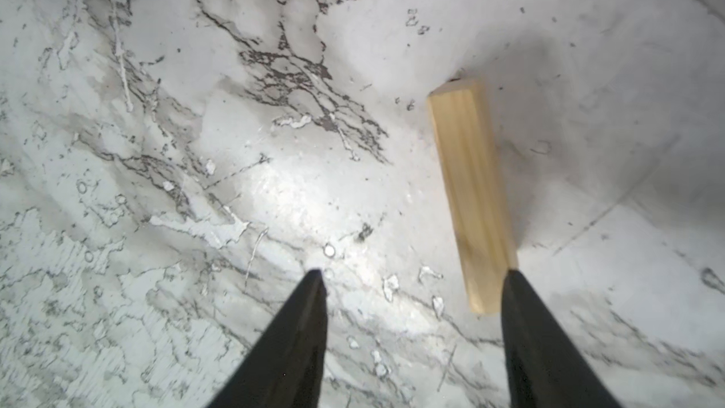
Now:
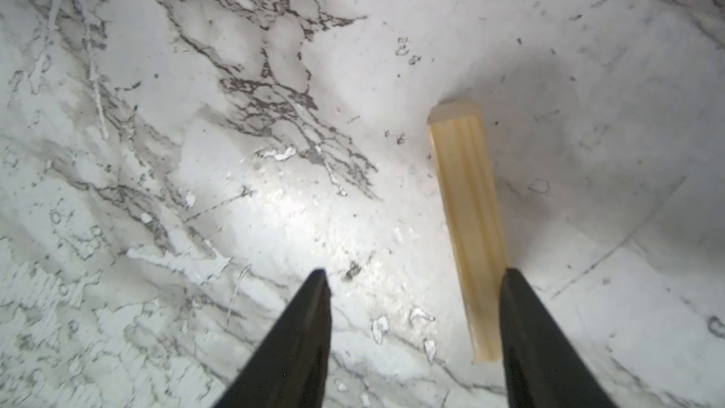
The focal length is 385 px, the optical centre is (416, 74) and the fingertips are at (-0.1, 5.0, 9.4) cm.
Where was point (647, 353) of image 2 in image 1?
[644, 306]
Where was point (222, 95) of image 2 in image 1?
[241, 67]
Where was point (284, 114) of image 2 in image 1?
[300, 84]
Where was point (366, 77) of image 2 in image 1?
[377, 47]
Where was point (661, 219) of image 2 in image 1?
[656, 177]
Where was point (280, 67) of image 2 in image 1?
[296, 39]
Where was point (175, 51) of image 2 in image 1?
[197, 26]
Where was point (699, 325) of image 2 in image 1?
[693, 277]
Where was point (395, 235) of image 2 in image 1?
[405, 197]
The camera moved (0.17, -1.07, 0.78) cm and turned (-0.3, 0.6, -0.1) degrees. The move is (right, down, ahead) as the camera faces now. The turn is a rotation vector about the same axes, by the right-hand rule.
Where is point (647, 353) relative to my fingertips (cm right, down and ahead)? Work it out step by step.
Same point in image 1: (644, 306)
Lens distortion: small
Without the rotation = (644, 306) rotated by (0.3, -0.6, 0.1) degrees = (637, 302)
Shift in y = 302 - 353 = -51 px
Pixels from centre = 302 - 74 = 228 px
Depth = (focal length * move down - pixels from centre * move ahead) / shift = (385 * (-1.07) - 228 * 0.78) / (-51) = (-411.95 - 177.84) / (-51) = -589.79 / (-51) = 11.6 cm
Right of the camera: about 7.0 cm
Down from the camera: about 7.9 cm
From the fingertips = (right, down, depth) - fingertips = (7.0, 7.9, 11.6) - (-0.1, 5.0, 9.4) = (7.1, 2.9, 2.2) cm
Is that point where the fingertips would close? no
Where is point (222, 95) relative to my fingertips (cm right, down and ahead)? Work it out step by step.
Same point in image 1: (241, 67)
Lens distortion: small
Without the rotation = (241, 67) rotated by (0.3, -0.6, 0.1) degrees = (236, 65)
Shift in y = 65 - 95 = -30 px
Pixels from centre = 65 - 74 = -9 px
Depth = (focal length * move down - pixels from centre * move ahead) / shift = (385 * (-1.07) - (-9) * 0.78) / (-30) = (-411.95 - (-7.02)) / (-30) = -404.93 / (-30) = 13.5 cm
Right of the camera = (x - centre x) * depth / focal length = (222 - 416) * 13.5 / 385 = -6.8 cm
Down from the camera = (y - centre y) * depth / focal length = (95 - 74) * 13.5 / 385 = 0.7 cm
From the fingertips = (right, down, depth) - fingertips = (-6.8, 0.7, 13.5) - (-0.1, 5.0, 9.4) = (-6.7, -4.3, 4.1) cm
Is that point where the fingertips would close? no
